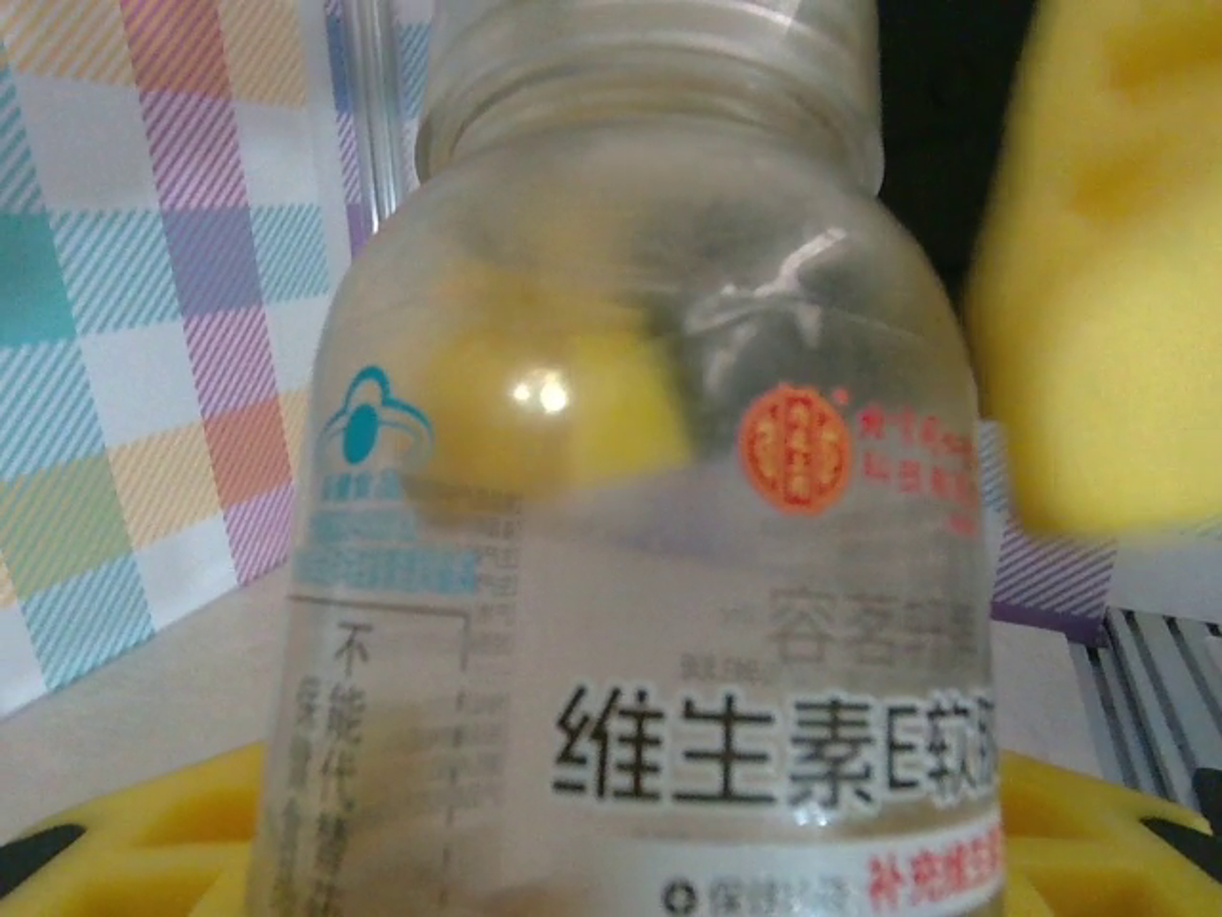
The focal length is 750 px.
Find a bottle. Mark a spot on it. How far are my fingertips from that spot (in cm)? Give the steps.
Where the fingertips would meet: at (606, 744), depth ≈ 9.3 cm
Bottle: at (638, 650), depth ≈ 4.7 cm
Forward = object depth - fingertip depth = 4.7 - 9.3 = -4.6 cm
Right of the fingertips ≈ 0.2 cm
Down from the fingertips ≈ -2.3 cm
Total distance = sqrt(forward^2 + right^2 + down^2) = sqrt((-4.6)^2 + 0.2^2 + (-2.3)^2) = 5.1 cm
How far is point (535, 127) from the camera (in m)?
0.06
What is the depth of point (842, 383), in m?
0.05
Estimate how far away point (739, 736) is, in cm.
4.6
